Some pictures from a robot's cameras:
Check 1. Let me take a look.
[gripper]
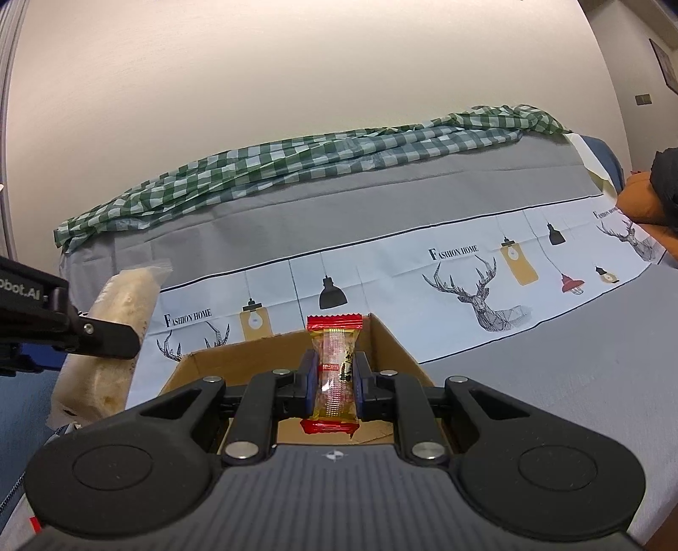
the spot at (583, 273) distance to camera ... 0.613m
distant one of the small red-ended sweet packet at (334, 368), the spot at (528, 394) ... The spot at (528, 394)
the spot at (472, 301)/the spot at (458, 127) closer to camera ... The spot at (472, 301)
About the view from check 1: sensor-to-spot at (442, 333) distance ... 0.591m
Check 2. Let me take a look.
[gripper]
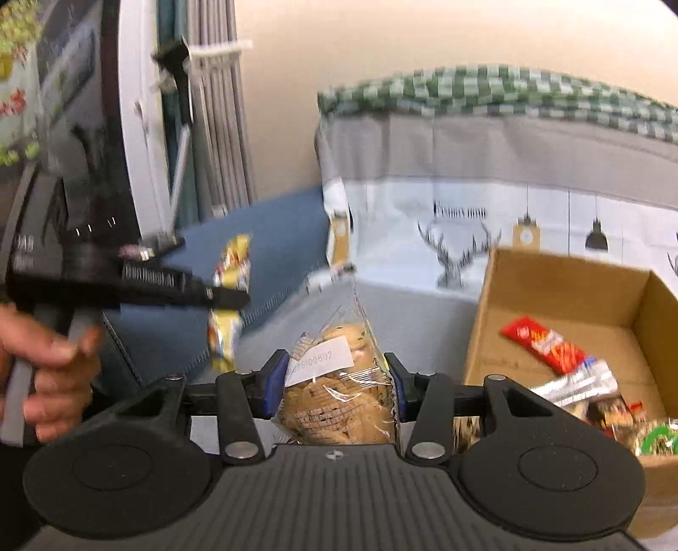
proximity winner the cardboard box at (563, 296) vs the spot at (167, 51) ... The cardboard box at (563, 296)
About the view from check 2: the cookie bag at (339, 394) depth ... 0.107m
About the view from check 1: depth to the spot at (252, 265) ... 0.668m
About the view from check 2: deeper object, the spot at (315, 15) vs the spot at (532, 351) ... The spot at (315, 15)
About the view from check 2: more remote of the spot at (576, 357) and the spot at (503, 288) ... The spot at (503, 288)
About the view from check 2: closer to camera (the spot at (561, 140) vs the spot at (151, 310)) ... The spot at (151, 310)
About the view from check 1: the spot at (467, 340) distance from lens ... 0.560m
